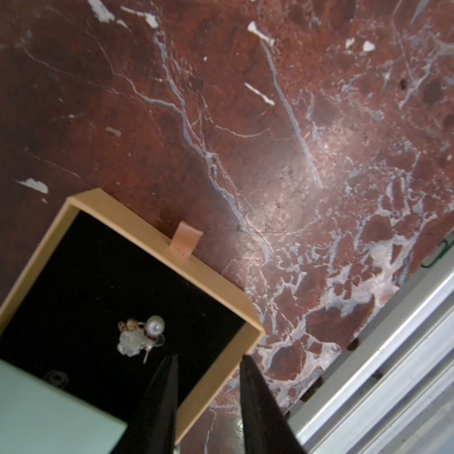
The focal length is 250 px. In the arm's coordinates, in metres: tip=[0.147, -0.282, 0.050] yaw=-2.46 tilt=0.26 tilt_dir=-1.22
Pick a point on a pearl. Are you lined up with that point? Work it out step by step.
Pearl: pixel (156, 325)
Where the gripper would land: (204, 331)
Offset right in the image ≈ -0.021 m
Offset up in the image ≈ 0.008 m
Image right, in the arm's axes = (cos(yaw), sin(yaw)) = (cos(-2.46), sin(-2.46)) = (-0.777, -0.630)
Image up, in the arm's axes = (-sin(yaw), cos(yaw)) = (0.630, -0.777)
Move = offset right · image right + offset up · image up = -0.021 · (-0.777, -0.630) + 0.008 · (0.630, -0.777) = (0.021, 0.007) m
New position = tip + move = (0.147, -0.282) + (0.021, 0.007) = (0.168, -0.275) m
Length of the move = √(0.021² + 0.007²) = 0.022 m
Lined up (within 0.02 m)? 0.022 ≥ 0.02, so no
